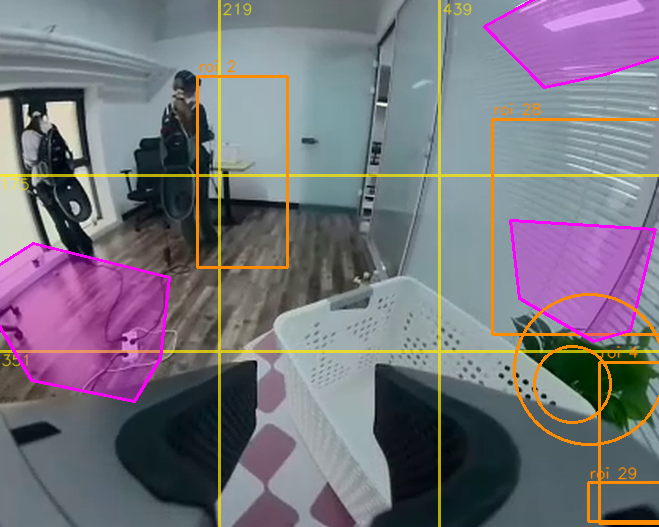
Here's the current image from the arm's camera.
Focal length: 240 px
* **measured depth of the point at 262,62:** 2.5 meters.
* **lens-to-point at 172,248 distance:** 2.3 meters.
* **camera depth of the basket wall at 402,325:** 0.4 meters.
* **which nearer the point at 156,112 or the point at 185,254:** The point at 185,254.
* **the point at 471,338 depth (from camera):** 0.3 meters.
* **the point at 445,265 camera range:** 1.1 meters.
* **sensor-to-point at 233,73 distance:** 2.6 meters.
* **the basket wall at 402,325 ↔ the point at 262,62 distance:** 3.6 meters.
